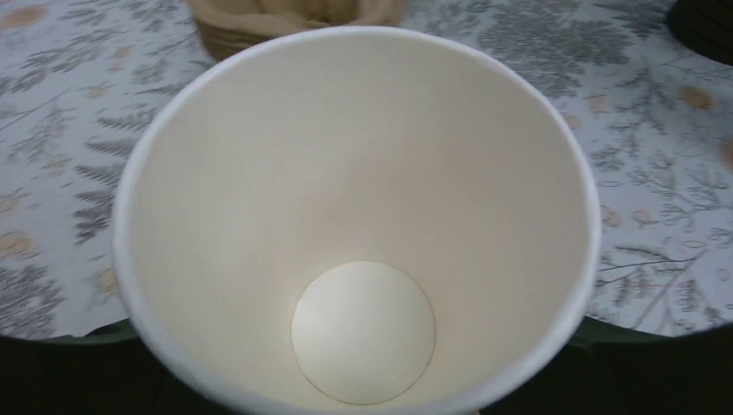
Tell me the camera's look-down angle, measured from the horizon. 57 degrees
